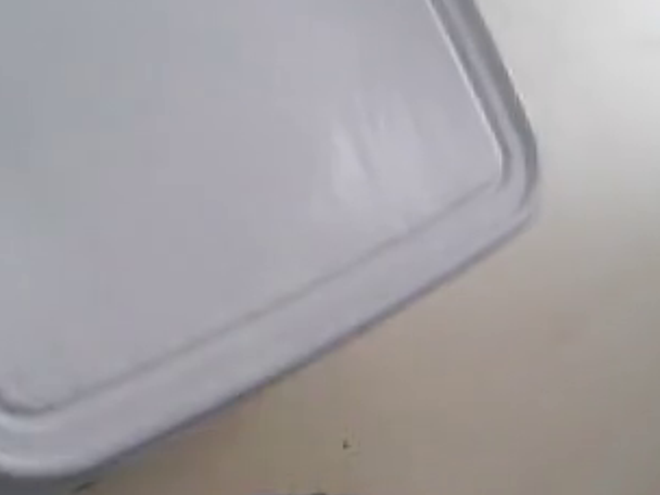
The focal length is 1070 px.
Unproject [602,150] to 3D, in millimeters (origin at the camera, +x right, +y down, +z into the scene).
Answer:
(102, -36, 406)

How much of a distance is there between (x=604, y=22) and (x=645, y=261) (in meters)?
0.096

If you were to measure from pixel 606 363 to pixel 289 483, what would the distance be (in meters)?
0.133

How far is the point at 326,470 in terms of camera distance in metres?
0.314

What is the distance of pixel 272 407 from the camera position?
311 millimetres

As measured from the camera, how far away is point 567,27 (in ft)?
1.360

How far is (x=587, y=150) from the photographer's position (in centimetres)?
40.2

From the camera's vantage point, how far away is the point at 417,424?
1.094 ft

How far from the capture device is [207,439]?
11.75 inches

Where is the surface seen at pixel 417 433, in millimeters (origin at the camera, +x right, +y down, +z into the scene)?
(28, 58, 333)

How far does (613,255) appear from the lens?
15.49 inches

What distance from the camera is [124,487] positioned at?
28.4 centimetres

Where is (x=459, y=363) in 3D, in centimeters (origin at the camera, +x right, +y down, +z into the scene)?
(4.2, 3.8, 34.8)

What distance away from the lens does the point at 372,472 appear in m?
0.321
